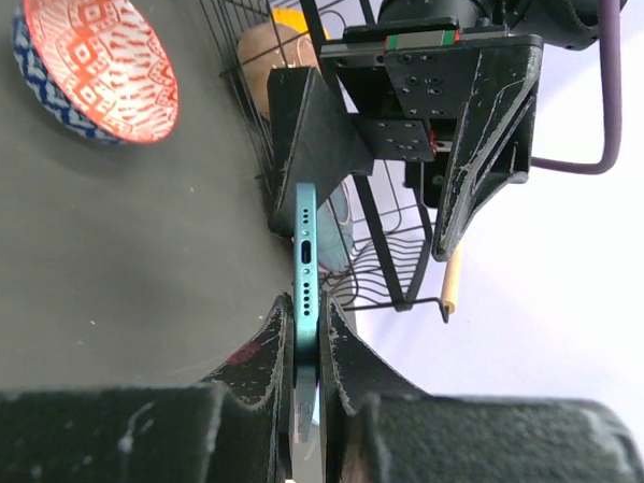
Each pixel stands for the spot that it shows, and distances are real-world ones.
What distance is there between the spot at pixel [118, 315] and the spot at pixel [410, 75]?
about 10.1 inches
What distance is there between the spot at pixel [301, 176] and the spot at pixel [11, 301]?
about 7.6 inches
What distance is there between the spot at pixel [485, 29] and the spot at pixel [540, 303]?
about 23.2 inches
